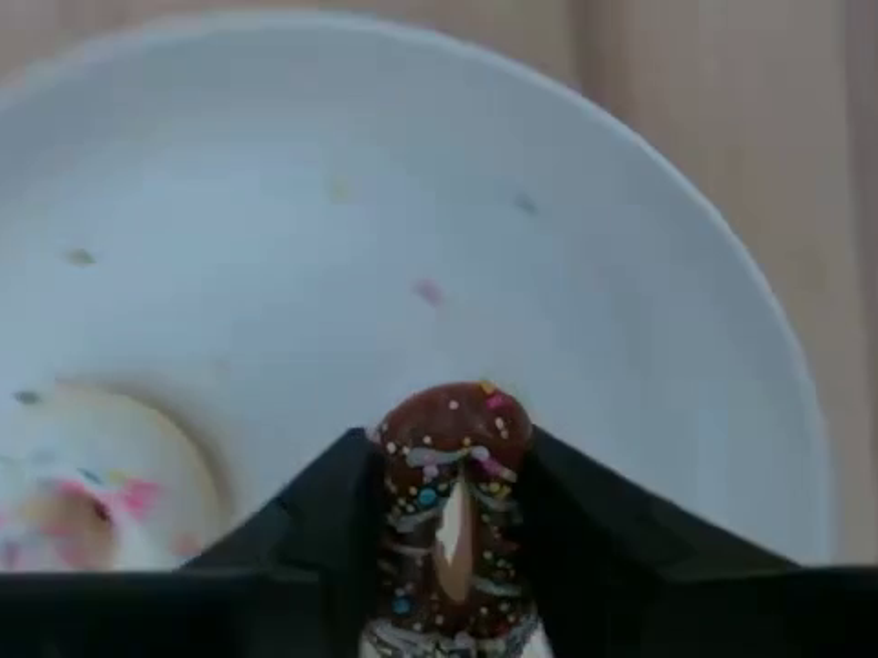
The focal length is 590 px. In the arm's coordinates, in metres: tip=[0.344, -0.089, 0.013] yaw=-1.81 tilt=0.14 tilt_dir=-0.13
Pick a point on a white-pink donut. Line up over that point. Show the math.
White-pink donut: at (85, 485)
Spot straight below the gripper: (436, 438)
Error right in the image ~ -0.069 m
Error up in the image ~ -0.012 m
Image right, in the arm's axes = (cos(yaw), sin(yaw)) = (cos(-1.81), sin(-1.81)) = (-0.237, -0.972)
Image up, in the arm's axes = (-sin(yaw), cos(yaw)) = (0.972, -0.237)
Move = error right * image right + error up * image up = -0.069 * (-0.237, -0.972) + (-0.012) * (0.972, -0.237) = (0.005, 0.070) m
Goal = tip + move = (0.344, -0.089) + (0.005, 0.070) = (0.349, -0.019) m
Length of the move = sqrt(0.005**2 + 0.070**2) = 0.070 m
Lined up to begin with (within 0.02 m)? 0.070 >= 0.02, so no
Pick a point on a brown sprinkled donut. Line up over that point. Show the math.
Brown sprinkled donut: at (454, 456)
Spot straight below the gripper: (436, 438)
Error right in the image ~ 0.001 m
Error up in the image ~ 0.006 m, ignoring height (the point only appears below the landing spot because of the viewpoint)
Image right, in the arm's axes = (cos(yaw), sin(yaw)) = (cos(-1.81), sin(-1.81)) = (-0.237, -0.972)
Image up, in the arm's axes = (-sin(yaw), cos(yaw)) = (0.972, -0.237)
Move = error right * image right + error up * image up = 0.001 * (-0.237, -0.972) + 0.006 * (0.972, -0.237) = (0.006, -0.002) m
Goal = tip + move = (0.344, -0.089) + (0.006, -0.002) = (0.350, -0.091) m
Length of the move = sqrt(0.006**2 + (-0.002)**2) = 0.006 m
Lined up to begin with (within 0.02 m)? 0.006 < 0.02, so yes
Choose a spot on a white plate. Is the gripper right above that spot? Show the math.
White plate: at (670, 275)
Spot straight below the gripper: (436, 438)
Error right in the image ~ 0.041 m
Error up in the image ~ 0.030 m
Image right, in the arm's axes = (cos(yaw), sin(yaw)) = (cos(-1.81), sin(-1.81)) = (-0.237, -0.972)
Image up, in the arm's axes = (-sin(yaw), cos(yaw)) = (0.972, -0.237)
Move = error right * image right + error up * image up = 0.041 * (-0.237, -0.972) + 0.030 * (0.972, -0.237) = (0.019, -0.047) m
Goal = tip + move = (0.344, -0.089) + (0.019, -0.047) = (0.363, -0.136) m
Length of the move = sqrt(0.019**2 + (-0.047)**2) = 0.051 m
Lined up (within 0.02 m)? 0.051 >= 0.02, so no
